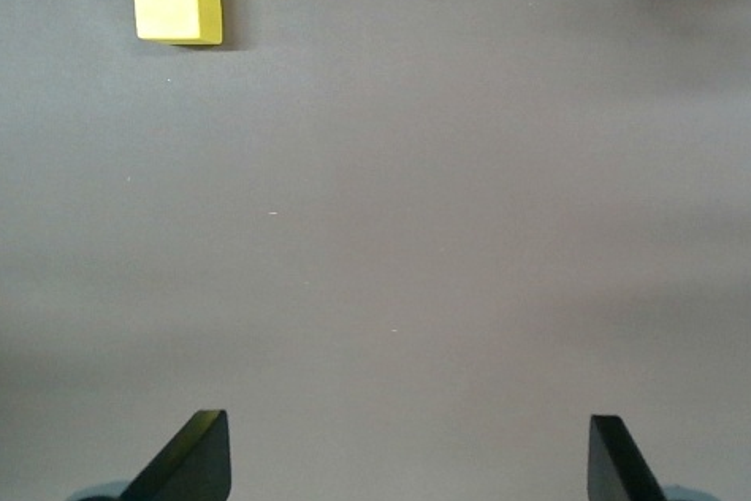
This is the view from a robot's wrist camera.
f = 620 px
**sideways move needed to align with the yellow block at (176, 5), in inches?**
left by 7.8 inches

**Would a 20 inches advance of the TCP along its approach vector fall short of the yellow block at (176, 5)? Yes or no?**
no

